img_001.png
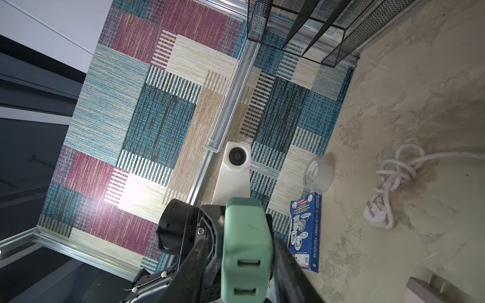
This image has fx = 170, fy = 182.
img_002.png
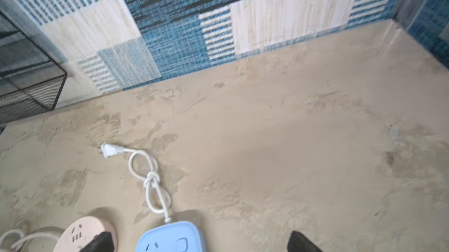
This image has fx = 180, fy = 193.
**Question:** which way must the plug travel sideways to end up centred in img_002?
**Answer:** right

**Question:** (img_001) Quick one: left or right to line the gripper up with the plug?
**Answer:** right

